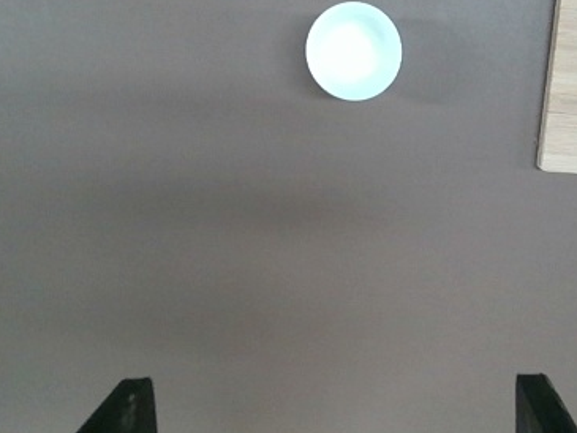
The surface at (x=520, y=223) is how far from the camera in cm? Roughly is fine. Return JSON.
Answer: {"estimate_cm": 57}
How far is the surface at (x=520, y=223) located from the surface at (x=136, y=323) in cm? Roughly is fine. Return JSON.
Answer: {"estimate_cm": 40}
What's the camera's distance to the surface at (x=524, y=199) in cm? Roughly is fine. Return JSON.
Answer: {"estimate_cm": 56}
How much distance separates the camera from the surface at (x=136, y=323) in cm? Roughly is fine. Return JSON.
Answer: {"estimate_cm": 66}
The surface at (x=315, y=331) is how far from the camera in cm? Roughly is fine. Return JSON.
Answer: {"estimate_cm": 63}
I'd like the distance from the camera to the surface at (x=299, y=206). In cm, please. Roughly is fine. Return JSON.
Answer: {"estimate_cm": 60}
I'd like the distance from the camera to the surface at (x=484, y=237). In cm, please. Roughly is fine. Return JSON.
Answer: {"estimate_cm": 58}
